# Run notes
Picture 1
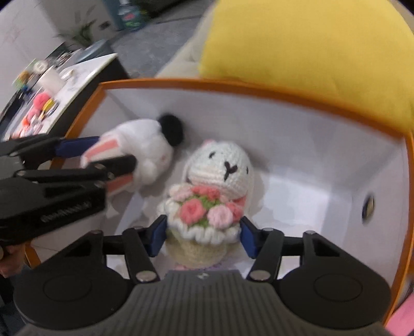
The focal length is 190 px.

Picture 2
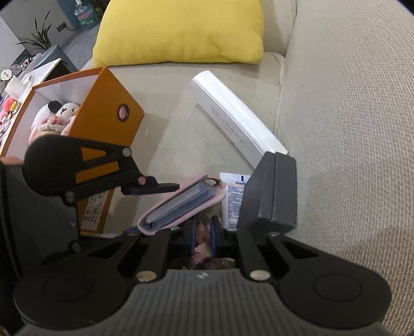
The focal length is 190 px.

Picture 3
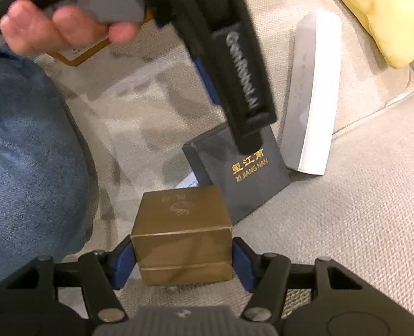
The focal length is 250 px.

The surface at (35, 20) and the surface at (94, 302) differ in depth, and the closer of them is the surface at (94, 302).
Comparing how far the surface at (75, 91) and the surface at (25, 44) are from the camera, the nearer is the surface at (25, 44).
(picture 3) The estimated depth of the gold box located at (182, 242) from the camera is 4.8 inches.
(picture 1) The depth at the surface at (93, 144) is 6.7 inches.
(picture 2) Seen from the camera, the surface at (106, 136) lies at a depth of 8.4 inches.
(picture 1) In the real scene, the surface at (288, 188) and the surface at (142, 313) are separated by 7.7 inches, point to point.
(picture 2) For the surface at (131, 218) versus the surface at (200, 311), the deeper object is the surface at (131, 218).
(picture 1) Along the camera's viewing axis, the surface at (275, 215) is 7.6 inches out.
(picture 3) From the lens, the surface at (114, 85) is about 9.8 inches away.
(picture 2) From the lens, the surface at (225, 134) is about 10.2 inches away.
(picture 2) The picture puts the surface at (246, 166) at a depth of 9.3 inches.
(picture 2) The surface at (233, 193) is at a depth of 8.2 inches.
